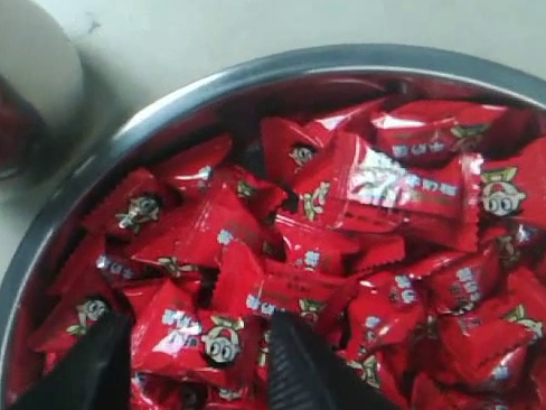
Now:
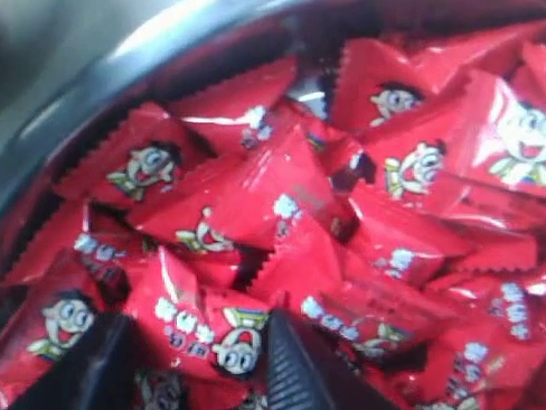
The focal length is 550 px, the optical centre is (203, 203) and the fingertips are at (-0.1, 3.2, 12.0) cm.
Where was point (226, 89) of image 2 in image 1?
[189, 156]
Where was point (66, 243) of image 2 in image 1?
[91, 261]
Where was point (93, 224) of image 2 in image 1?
[107, 249]
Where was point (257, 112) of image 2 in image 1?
[207, 171]
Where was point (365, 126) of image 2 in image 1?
[290, 173]
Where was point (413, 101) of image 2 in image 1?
[312, 154]
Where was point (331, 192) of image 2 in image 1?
[259, 222]
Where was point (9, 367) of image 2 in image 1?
[53, 342]
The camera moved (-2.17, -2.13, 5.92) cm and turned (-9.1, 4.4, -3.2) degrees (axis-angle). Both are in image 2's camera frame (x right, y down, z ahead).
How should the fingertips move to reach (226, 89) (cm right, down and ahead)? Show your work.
Match in image 1: (189, 156)
Lens distortion: small
Without the rotation = (189, 156) rotated by (9.1, -4.4, 3.2) degrees = (151, 64)
Shift in x = 151 - 226 = -75 px
Pixels from centre = 151 - 203 = -52 px
Depth = (focal length · move right - pixels from centre · move ahead) / shift = (550 · (-2.17) - (-52) · 5.92) / (-75) = (-1193.5 - (-307.84)) / (-75) = -885.66 / (-75) = 11.8 cm
Right of the camera = (x - centre x) · depth / focal length = (226 - 203) · 11.8 / 550 = 0.5 cm
Down from the camera = (y - centre y) · depth / focal length = (89 - 203) · 11.8 / 550 = -2.4 cm
From the fingertips = (right, down, depth) - fingertips = (0.5, -2.4, 11.8) - (-0.1, 3.2, 12.0) = (0.6, -5.6, -0.2) cm
Between the fingers? no
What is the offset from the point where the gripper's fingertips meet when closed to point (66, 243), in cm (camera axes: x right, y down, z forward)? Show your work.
Match in image 1: (91, 261)
Lens distortion: small
Without the rotation = (91, 261) rotated by (9.1, -4.4, 3.2) degrees = (46, 166)
Shift in y = 166 - 243 = -77 px
Pixels from centre = 166 - 203 = -37 px
Depth = (focal length · move down - pixels from centre · move ahead) / shift = (550 · (-2.13) - (-37) · 5.92) / (-77) = (-1171.5 - (-219.04)) / (-77) = -952.46 / (-77) = 12.4 cm
Right of the camera = (x - centre x) · depth / focal length = (66 - 203) · 12.4 / 550 = -3.1 cm
Down from the camera = (y - centre y) · depth / focal length = (243 - 203) · 12.4 / 550 = 0.9 cm
From the fingertips = (right, down, depth) - fingertips = (-3.1, 0.9, 12.4) - (-0.1, 3.2, 12.0) = (-3.0, -2.3, 0.4) cm
Between the fingers? no
